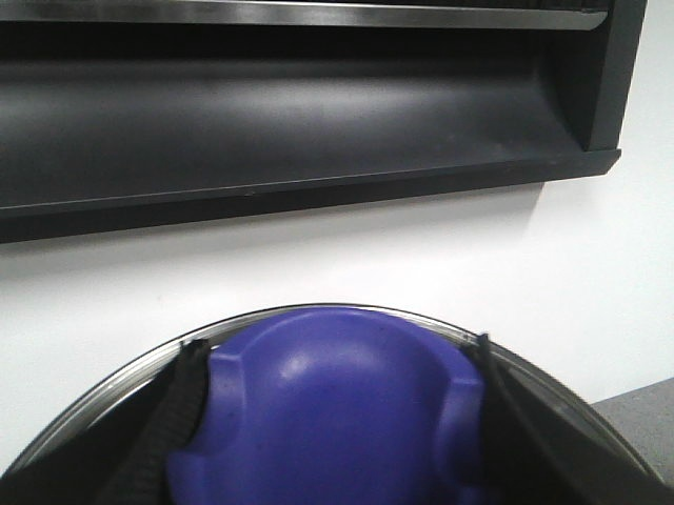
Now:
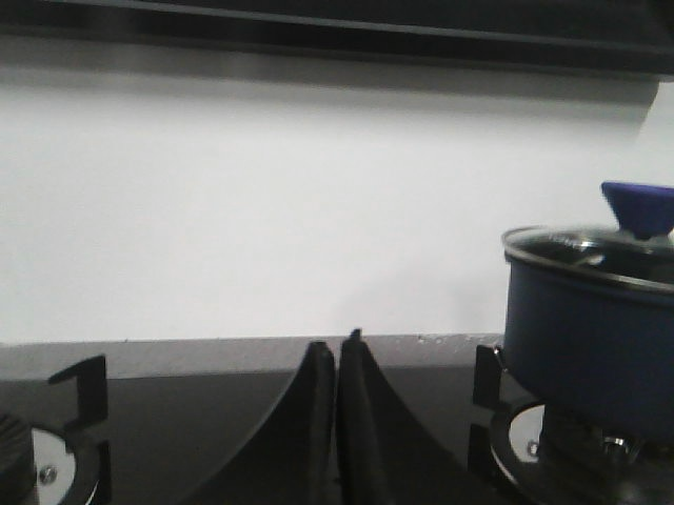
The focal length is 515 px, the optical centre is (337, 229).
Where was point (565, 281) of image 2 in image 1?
out of view
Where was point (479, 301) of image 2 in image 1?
hidden
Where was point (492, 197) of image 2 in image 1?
hidden
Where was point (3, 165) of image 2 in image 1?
out of view
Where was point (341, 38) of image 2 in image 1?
[133, 222]
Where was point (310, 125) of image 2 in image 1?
[117, 299]
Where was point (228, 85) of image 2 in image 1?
out of view
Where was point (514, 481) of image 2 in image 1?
out of view
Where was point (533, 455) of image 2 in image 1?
out of view
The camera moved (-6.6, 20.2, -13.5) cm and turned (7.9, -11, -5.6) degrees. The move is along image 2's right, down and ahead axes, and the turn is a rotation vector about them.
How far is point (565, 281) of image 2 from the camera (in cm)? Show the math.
In image 1: out of view, so can't triangulate
Estimated depth ~ 28.8 cm
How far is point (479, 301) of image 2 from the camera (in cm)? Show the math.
In image 1: hidden, so can't triangulate
Estimated depth ~ 60.8 cm
